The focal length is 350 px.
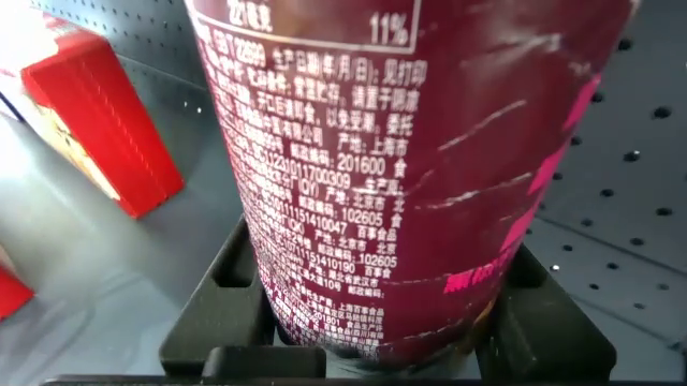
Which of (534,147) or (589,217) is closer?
(534,147)

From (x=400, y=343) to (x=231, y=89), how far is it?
0.06 metres

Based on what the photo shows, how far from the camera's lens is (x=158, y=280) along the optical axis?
279 millimetres

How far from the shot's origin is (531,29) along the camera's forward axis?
3.8 centimetres

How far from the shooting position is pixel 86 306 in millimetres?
269

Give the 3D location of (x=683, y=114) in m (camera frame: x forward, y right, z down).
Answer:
(0.149, 0.147, -0.034)

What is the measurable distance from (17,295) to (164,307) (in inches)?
4.55

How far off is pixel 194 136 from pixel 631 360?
1.415 ft

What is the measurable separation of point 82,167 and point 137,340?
0.605 feet

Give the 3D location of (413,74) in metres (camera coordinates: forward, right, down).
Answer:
(0.041, 0.008, -0.014)

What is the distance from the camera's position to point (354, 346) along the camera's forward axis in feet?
0.24

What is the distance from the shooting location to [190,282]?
27.7cm

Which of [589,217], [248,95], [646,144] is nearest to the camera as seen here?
[248,95]

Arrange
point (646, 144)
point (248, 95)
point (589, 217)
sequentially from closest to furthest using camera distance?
1. point (248, 95)
2. point (646, 144)
3. point (589, 217)

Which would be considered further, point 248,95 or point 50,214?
point 50,214

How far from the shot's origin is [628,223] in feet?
0.63

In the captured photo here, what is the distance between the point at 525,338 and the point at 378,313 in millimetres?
32

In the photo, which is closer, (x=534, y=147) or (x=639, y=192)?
(x=534, y=147)

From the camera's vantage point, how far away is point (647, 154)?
0.17 meters

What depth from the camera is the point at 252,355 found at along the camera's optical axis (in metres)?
0.07

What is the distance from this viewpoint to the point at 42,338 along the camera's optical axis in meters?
0.25

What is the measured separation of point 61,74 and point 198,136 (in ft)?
0.54

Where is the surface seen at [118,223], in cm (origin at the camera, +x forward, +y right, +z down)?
(32.3, -20.8, 2.9)
